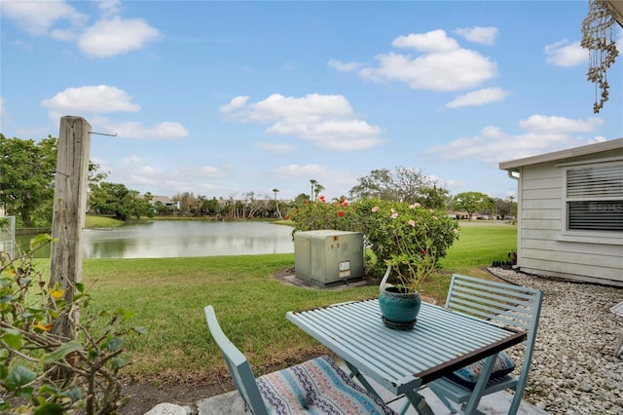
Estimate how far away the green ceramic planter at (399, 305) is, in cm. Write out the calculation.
Endpoints: (399, 287), (399, 329)
Physical size ≈ 21.3 cm
Apparent size = 329 - 287 = 42 px
Focal length ≈ 320 px
Distance = focal length · physical size / apparent size = 320 · 21.3 / 42 = 162.3 cm
